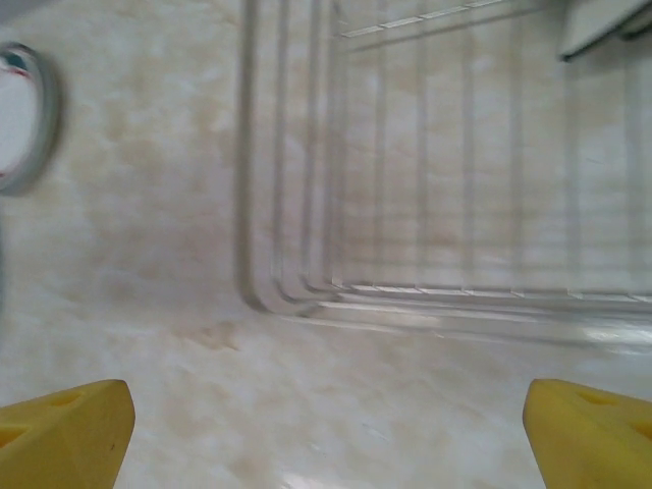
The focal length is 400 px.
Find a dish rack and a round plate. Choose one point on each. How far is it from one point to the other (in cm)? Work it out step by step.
Dish rack: pixel (442, 178), depth ≈ 29.3 cm
Round plate: pixel (28, 82), depth ≈ 49.5 cm
Offset in the image plane ≈ 48.4 cm
Depth offset = 49.5 - 29.3 = 20.2 cm
Straight-line distance = √(offset in the image plane² + depth offset²) = √(48.4² + 20.2²) = 52.4 cm
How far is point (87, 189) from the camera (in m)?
0.471
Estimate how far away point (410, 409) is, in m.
0.289
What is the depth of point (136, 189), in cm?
43.4
